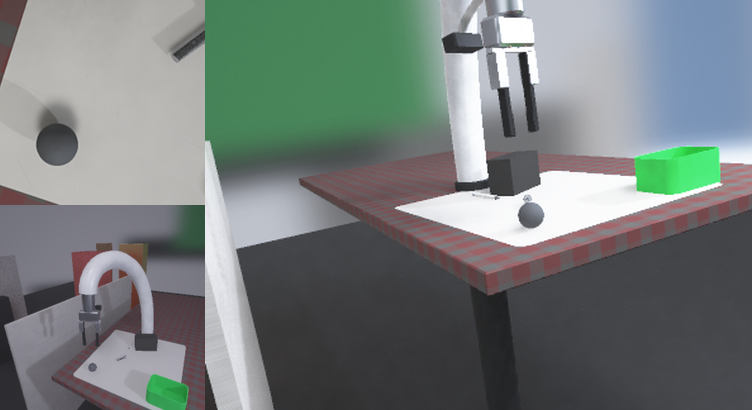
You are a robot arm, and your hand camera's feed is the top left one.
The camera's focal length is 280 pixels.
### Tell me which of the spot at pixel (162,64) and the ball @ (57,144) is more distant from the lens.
The spot at pixel (162,64).

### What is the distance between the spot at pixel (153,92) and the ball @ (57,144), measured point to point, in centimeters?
Around 11.0 centimeters.

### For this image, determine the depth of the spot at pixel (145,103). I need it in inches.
Around 11.4 inches.

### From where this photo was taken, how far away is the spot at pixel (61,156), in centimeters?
Around 24.5 centimeters.

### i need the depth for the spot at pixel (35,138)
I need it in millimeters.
Around 279 millimeters.

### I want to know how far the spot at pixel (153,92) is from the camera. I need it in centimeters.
Around 28.8 centimeters.

